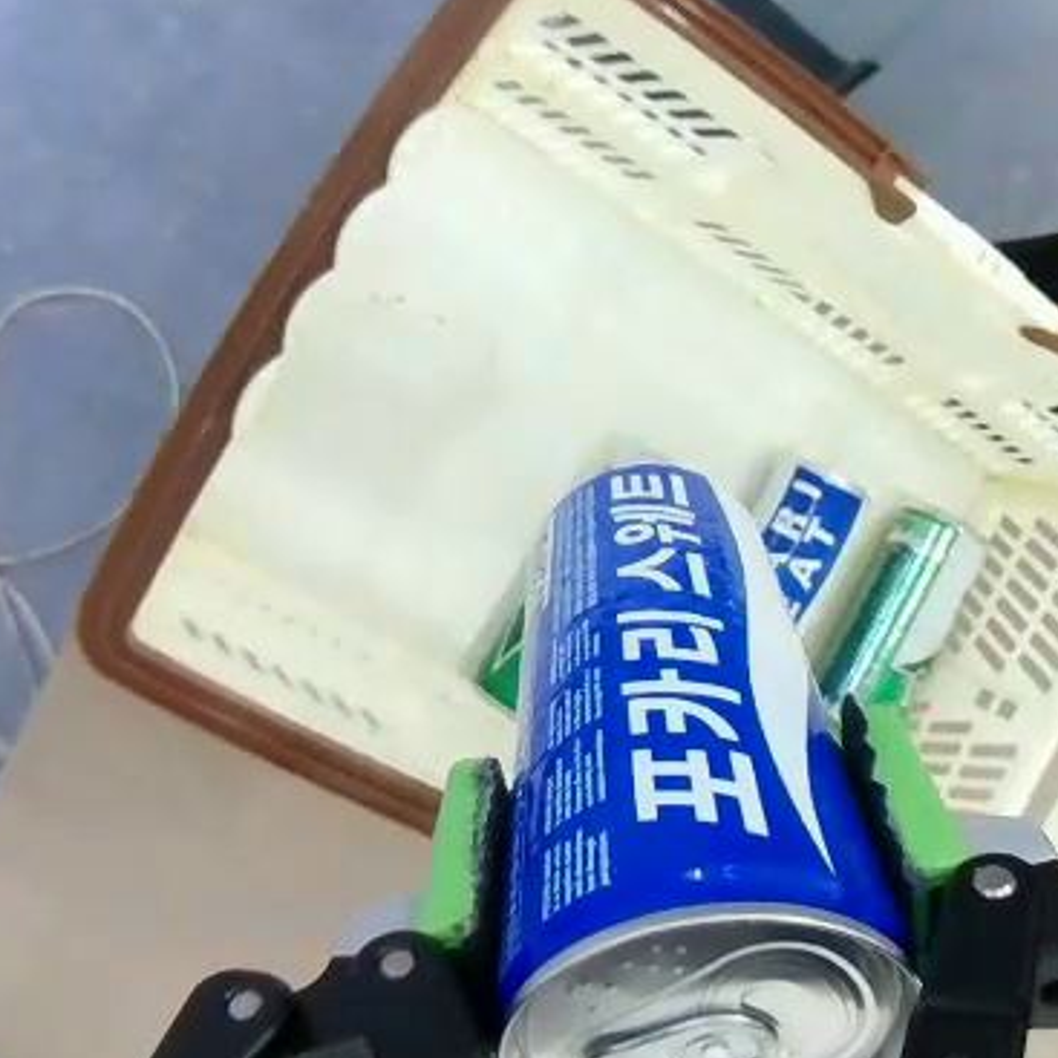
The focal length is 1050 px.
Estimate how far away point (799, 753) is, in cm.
12.8
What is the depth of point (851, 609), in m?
0.562
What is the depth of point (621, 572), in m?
0.165
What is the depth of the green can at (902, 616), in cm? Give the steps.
True size ~ 5.3 cm
Edges: (859, 595), (944, 637)
Size in pixels = sqrt((944 - 859)**2 + (637 - 595)**2) = 95 px
Depth = focal length * true size / size in pixels = 1050 * 5.3 / 95 = 58.6 cm
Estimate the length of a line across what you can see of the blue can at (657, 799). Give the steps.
True size ~ 4.3 cm
Edges: (513, 808), (850, 788)
Size in pixels = sqrt((850 - 513)**2 + (808 - 788)**2) = 338 px
